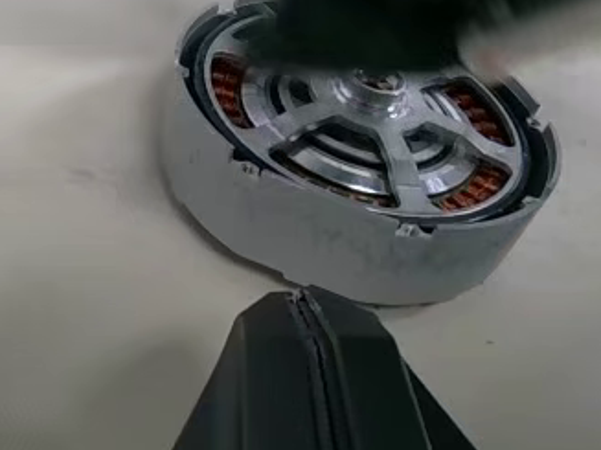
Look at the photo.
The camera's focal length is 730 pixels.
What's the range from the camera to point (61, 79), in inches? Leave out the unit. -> 6.6
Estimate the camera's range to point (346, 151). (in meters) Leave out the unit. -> 0.149
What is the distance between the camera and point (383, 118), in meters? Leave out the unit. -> 0.156
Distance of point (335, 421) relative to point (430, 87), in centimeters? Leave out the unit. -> 11.9
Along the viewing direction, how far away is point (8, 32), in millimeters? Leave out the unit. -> 170
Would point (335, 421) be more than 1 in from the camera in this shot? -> Yes.
